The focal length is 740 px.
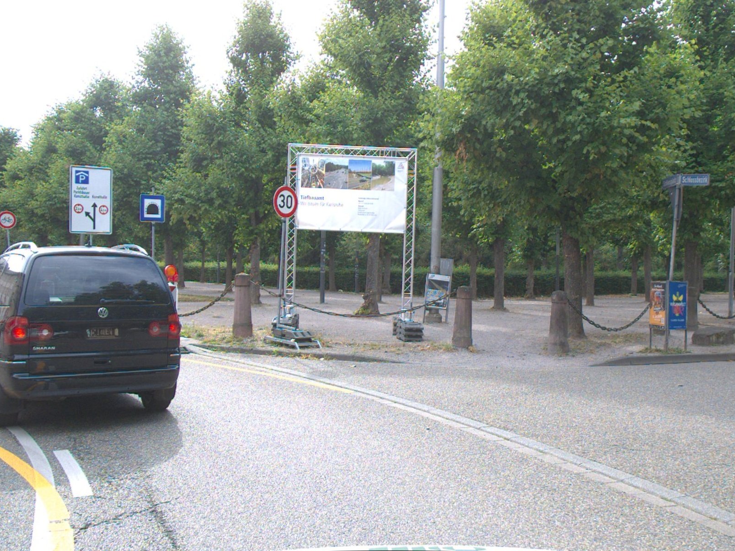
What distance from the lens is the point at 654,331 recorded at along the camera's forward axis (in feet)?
58.2

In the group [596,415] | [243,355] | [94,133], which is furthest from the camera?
[94,133]

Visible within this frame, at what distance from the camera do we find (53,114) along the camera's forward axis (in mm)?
41397

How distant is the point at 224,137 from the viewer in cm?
2514

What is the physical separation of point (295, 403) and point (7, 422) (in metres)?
3.02

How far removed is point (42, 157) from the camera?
135ft

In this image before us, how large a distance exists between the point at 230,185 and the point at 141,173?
638cm

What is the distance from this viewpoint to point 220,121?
24.9 m

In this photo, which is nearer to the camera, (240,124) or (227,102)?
(227,102)

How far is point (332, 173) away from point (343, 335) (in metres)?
3.30

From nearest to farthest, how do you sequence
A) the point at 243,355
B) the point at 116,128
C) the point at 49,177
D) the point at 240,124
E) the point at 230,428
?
the point at 230,428, the point at 243,355, the point at 240,124, the point at 116,128, the point at 49,177

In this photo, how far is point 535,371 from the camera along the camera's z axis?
11.6 meters

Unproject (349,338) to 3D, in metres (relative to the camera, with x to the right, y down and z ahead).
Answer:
(-0.37, 1.24, 15.47)

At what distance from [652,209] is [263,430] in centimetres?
1761

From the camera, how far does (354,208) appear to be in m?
15.8

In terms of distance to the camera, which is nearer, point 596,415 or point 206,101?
point 596,415

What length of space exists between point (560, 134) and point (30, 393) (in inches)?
436

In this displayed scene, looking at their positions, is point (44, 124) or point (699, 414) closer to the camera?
point (699, 414)

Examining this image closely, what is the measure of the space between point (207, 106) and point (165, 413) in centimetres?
1857

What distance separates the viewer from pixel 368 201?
15.9m

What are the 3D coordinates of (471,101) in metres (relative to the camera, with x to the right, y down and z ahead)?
(2.28, -3.64, 16.23)

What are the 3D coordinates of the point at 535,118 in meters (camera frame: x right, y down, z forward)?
(3.26, -2.90, 14.28)

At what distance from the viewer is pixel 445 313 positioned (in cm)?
2354
